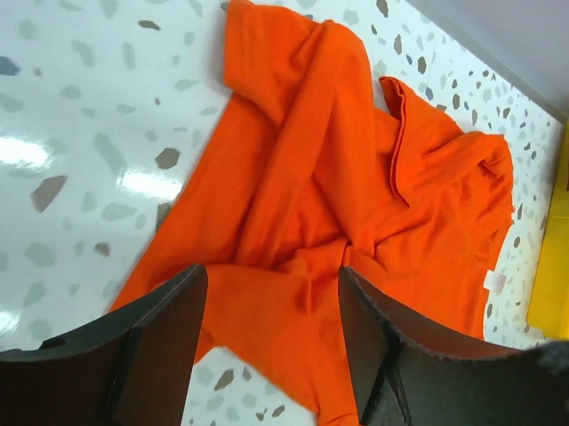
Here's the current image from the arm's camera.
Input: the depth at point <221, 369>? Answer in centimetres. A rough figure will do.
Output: 29 centimeters
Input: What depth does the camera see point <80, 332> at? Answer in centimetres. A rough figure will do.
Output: 8 centimeters
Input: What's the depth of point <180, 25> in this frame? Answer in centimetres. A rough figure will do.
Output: 26 centimeters
